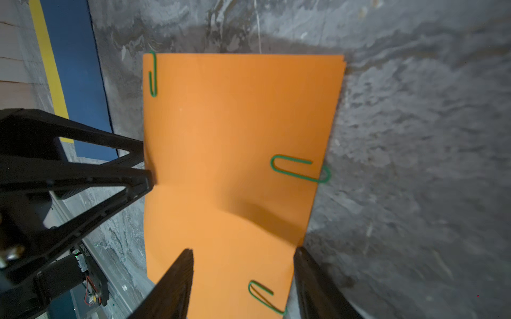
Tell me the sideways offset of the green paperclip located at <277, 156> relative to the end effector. Approximately 0.015 m to the right.
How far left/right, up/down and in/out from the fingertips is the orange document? Estimate: 0.006 m to the left, 0.066 m up and 0.034 m forward.
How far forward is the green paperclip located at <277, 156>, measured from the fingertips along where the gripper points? About 0.016 m.
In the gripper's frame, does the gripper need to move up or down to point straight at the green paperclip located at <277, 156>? To aim directly at the green paperclip located at <277, 156>, the end effector must shift, in its own frame, up.
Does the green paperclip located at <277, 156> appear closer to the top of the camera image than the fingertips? Yes.
